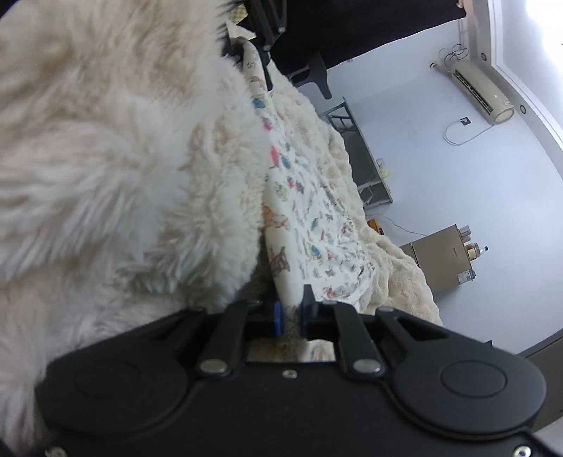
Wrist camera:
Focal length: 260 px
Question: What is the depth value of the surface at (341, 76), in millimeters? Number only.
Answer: 2269

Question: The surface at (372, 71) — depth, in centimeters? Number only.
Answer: 227.2

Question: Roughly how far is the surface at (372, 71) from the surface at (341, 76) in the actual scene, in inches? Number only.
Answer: 14.4

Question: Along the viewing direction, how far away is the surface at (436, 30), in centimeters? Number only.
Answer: 182.2

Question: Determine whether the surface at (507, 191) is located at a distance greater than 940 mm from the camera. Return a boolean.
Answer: true

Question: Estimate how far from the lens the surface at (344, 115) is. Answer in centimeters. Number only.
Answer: 231.8

